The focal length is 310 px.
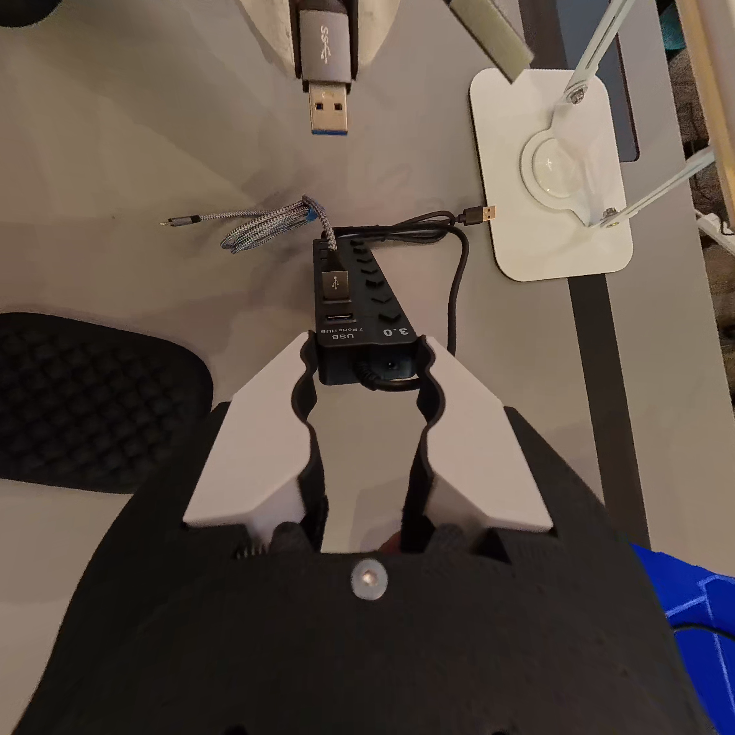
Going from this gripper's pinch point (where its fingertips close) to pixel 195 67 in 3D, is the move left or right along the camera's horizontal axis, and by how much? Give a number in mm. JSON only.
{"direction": "left", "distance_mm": 158}

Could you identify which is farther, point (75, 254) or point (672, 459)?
point (672, 459)

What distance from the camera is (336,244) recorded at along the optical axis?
0.736 feet

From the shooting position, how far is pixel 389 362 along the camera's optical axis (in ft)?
0.457

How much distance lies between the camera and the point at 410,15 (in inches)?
12.50

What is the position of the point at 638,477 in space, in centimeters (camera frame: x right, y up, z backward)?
(29.6, -12.0, -33.6)

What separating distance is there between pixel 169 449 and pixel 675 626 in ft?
1.506

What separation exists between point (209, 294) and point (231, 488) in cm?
25.3

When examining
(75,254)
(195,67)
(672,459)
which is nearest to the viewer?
(75,254)

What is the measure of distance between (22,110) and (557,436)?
0.569 metres

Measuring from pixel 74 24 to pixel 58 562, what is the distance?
453 mm

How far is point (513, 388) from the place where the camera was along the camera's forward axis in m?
0.318

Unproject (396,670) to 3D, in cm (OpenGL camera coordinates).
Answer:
(0.4, -4.0, -4.1)

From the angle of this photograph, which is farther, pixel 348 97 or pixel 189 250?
pixel 348 97

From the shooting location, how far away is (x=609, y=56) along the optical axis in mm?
354

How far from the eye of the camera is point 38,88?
26.0 cm

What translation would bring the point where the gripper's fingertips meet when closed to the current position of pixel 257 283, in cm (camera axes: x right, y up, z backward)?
(-10.2, 6.2, -13.0)

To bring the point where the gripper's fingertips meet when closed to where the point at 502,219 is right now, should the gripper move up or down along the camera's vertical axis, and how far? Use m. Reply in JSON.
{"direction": "up", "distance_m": 0.139}

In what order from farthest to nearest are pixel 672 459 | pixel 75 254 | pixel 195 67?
1. pixel 672 459
2. pixel 195 67
3. pixel 75 254

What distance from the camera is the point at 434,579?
50 mm

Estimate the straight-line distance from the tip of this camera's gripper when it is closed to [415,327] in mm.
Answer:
161

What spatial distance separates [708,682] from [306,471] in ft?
1.444

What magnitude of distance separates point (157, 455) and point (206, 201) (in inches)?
8.81

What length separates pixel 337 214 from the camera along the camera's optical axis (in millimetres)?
297

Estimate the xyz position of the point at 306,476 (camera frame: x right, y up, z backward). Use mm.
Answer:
(-14, -25, -71)

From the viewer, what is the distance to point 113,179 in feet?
0.875
